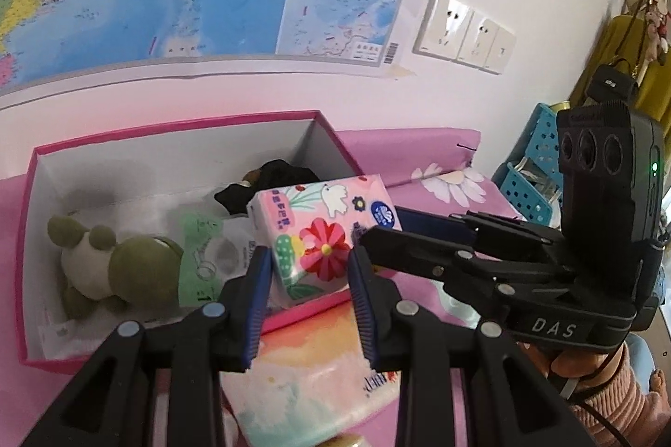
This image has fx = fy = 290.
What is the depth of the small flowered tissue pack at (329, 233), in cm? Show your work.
Physical size ≈ 5.1 cm
Edge pixels: (313, 183), (346, 286)
Size in pixels = √((346 − 313)² + (286 − 183)²) = 108 px
Depth = focal length × physical size ÷ size in pixels = 290 × 5.1 ÷ 108 = 13.7 cm
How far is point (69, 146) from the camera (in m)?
0.178
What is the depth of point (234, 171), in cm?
30.0
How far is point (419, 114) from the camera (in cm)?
41.0
